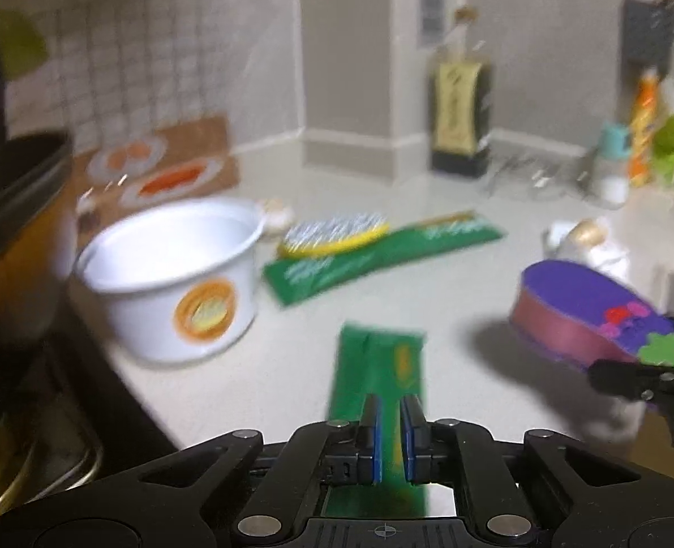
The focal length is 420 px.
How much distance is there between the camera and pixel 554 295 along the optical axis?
18.9 centimetres

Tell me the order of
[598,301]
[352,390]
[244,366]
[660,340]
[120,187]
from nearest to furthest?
[660,340]
[598,301]
[352,390]
[244,366]
[120,187]

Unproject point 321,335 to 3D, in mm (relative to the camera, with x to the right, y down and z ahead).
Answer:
(-11, 45, 308)

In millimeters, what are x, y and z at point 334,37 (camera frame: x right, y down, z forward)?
(-14, -371, 591)

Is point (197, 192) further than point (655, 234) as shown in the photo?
Yes

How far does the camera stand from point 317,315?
33.0 cm

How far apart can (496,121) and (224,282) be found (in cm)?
58.8

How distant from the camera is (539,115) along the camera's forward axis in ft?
1.971

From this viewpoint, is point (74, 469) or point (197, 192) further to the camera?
point (197, 192)

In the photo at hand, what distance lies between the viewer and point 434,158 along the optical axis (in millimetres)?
637

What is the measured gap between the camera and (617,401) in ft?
0.711

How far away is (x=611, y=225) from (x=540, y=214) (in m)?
0.098

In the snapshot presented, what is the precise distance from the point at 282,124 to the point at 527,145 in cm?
41.1

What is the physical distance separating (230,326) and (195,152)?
0.399m

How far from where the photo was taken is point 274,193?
60.5cm

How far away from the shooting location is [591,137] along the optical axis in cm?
55.2

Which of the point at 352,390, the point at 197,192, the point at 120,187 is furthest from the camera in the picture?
the point at 197,192

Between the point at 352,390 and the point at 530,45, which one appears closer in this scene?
the point at 352,390

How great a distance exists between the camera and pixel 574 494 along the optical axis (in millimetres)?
58

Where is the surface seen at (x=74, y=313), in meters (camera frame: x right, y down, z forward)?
(-0.258, 0.034, 0.355)

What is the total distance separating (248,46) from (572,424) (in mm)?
646

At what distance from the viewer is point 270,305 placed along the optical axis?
34.6 cm

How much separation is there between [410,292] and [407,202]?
0.217 meters
